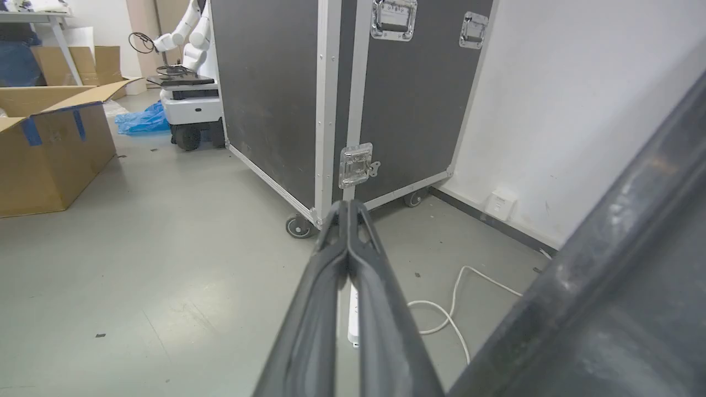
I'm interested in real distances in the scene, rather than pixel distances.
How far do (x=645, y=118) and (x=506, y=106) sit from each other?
38.9 cm

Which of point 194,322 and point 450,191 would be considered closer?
point 194,322

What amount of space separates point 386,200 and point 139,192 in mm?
1196

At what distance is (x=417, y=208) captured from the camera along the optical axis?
50.36 inches

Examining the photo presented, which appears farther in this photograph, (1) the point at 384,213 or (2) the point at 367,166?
(1) the point at 384,213

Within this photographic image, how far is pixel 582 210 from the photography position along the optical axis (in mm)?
876

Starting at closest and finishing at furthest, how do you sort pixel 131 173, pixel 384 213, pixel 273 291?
pixel 273 291 < pixel 384 213 < pixel 131 173

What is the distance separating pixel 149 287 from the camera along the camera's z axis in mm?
782

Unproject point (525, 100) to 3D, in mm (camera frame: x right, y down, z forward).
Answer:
(611, -317, 928)

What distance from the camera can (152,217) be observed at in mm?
1108

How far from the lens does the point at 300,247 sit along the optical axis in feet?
3.22

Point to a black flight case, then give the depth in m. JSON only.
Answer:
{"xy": [275, 100], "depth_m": 0.837}

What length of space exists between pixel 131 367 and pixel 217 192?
0.87m

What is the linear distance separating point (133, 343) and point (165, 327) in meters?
0.07

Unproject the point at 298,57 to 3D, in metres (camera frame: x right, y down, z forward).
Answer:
(-0.131, -0.339, 0.679)

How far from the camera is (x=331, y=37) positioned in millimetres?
583

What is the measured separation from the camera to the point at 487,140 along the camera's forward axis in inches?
42.65

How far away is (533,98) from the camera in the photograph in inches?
35.62
